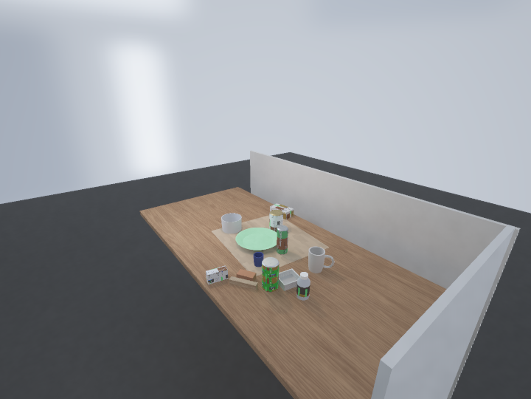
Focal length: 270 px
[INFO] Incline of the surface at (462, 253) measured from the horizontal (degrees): 90
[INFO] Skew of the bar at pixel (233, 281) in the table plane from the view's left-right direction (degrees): 19
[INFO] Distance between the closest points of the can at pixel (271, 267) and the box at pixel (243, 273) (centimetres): 3.9
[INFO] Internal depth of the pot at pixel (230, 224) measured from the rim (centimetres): 6.8
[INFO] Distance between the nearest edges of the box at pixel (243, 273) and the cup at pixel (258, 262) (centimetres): 7.0
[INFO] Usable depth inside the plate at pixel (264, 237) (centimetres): 1.8
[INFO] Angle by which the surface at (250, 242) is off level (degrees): 0
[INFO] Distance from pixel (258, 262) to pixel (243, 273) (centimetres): 10.2
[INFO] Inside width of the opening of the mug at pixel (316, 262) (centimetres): 6.1
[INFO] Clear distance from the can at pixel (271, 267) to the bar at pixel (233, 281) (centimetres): 1.7
